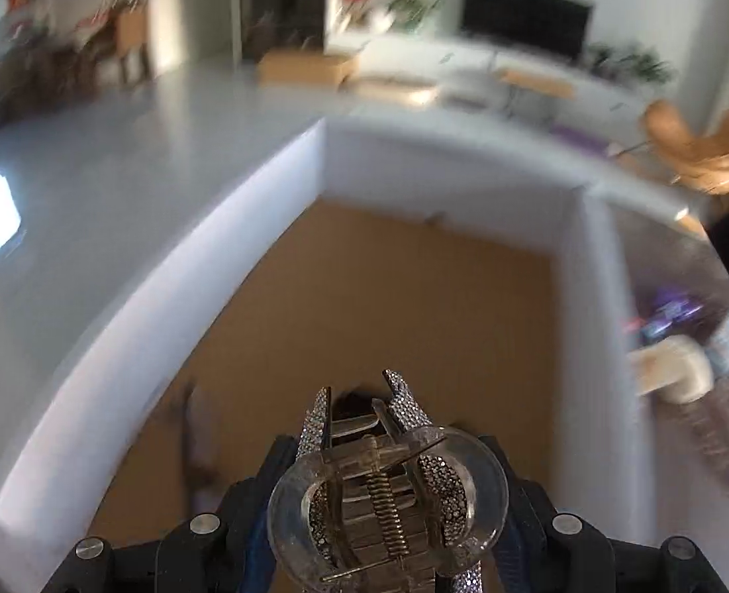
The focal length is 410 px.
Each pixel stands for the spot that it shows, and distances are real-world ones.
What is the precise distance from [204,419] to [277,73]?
123.03 inches

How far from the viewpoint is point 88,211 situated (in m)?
1.736

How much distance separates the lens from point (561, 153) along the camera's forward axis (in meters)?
2.114

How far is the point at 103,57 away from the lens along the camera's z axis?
9.286 ft

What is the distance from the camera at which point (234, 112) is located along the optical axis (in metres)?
2.474

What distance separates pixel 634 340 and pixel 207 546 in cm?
45.1

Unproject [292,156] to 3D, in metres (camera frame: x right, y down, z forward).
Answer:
(-0.076, -0.148, 0.403)

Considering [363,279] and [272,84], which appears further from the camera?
[272,84]

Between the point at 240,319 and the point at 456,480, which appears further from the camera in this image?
the point at 240,319

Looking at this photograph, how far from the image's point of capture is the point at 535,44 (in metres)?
2.441

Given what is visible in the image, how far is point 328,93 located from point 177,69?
1976 mm

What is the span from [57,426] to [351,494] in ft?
0.692

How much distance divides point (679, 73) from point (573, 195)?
3175 mm

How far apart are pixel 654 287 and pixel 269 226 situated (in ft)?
1.606

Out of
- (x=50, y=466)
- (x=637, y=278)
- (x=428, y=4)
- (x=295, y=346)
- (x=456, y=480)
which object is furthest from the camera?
(x=428, y=4)

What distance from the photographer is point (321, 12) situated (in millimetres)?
2857

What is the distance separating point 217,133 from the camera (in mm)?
2245

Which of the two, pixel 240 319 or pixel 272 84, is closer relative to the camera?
pixel 240 319

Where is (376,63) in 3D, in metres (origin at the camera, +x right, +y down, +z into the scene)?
(0.074, -1.902, 2.892)

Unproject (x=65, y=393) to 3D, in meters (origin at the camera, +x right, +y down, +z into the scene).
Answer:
(-0.182, 0.053, 0.190)

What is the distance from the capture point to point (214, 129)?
7.528 feet

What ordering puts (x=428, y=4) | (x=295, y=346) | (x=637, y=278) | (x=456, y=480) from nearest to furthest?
(x=456, y=480), (x=295, y=346), (x=637, y=278), (x=428, y=4)

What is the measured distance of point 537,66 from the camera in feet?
7.919
